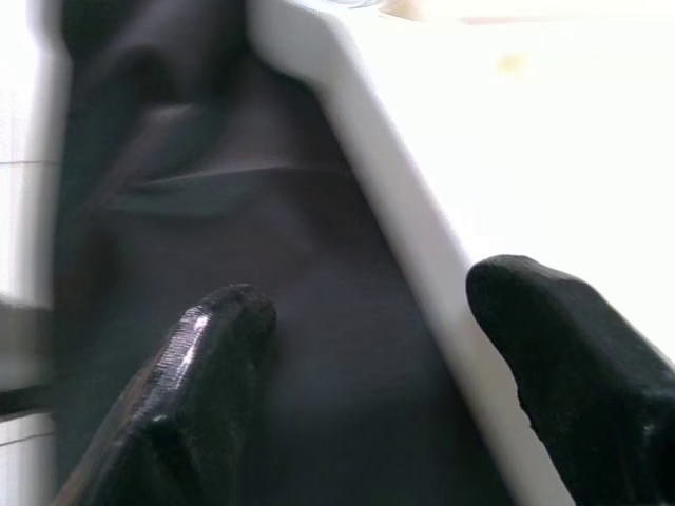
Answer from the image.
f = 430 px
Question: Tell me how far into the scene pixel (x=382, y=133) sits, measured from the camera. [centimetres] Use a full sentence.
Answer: From the viewpoint of this photo, pixel (x=382, y=133) is 13.3 centimetres away.

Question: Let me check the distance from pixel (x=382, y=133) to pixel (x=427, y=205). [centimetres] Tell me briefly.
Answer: distance from pixel (x=382, y=133) to pixel (x=427, y=205) is roughly 3.1 centimetres

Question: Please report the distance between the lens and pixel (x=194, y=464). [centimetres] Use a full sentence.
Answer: From the viewpoint of this photo, pixel (x=194, y=464) is 6.1 centimetres away.

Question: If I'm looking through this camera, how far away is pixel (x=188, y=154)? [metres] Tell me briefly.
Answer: Looking through the camera, pixel (x=188, y=154) is about 0.150 metres away.

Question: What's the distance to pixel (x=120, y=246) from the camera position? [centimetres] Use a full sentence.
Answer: Relative to the camera, pixel (x=120, y=246) sits at a depth of 13.0 centimetres.

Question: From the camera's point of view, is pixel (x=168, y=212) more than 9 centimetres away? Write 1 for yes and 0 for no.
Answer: 1

